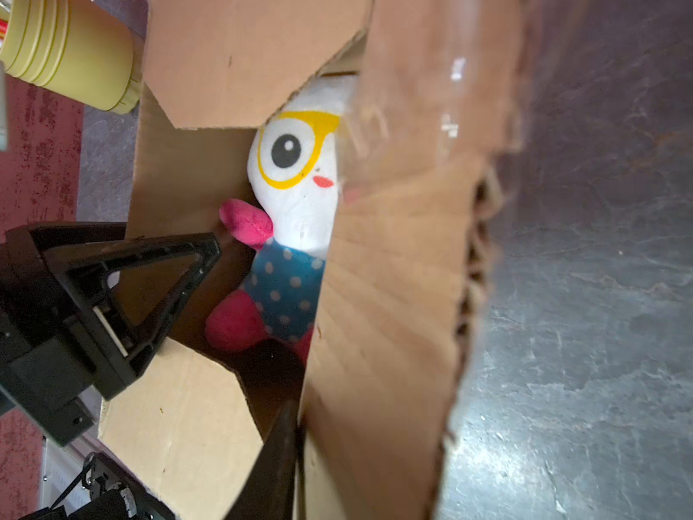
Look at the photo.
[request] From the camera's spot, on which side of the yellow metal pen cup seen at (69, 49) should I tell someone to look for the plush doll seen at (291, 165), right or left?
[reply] right
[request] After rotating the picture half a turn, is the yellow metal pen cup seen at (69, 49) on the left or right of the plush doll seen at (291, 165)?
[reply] right
